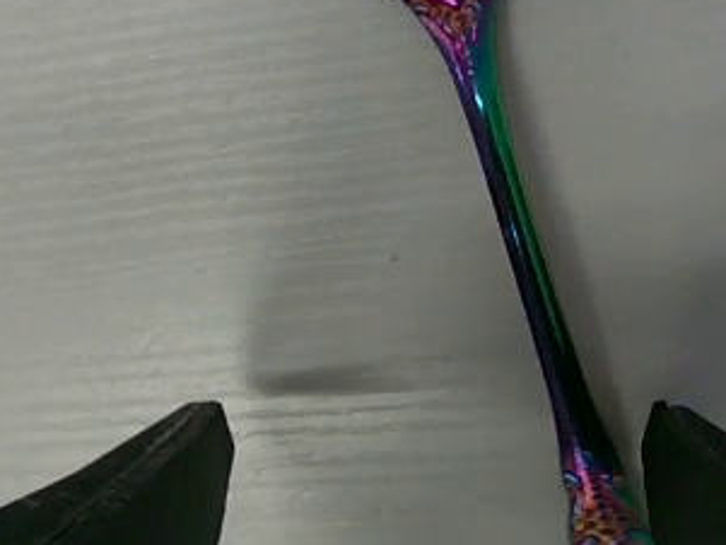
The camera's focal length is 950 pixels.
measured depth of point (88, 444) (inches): 7
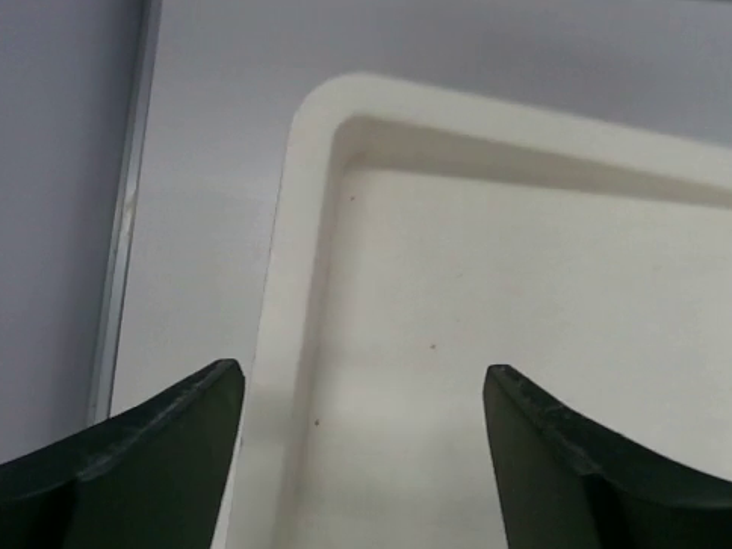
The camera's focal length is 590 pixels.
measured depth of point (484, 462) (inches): 8
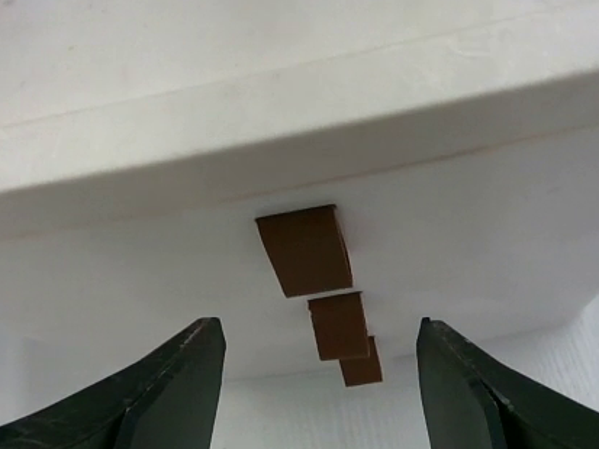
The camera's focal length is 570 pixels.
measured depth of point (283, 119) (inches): 5
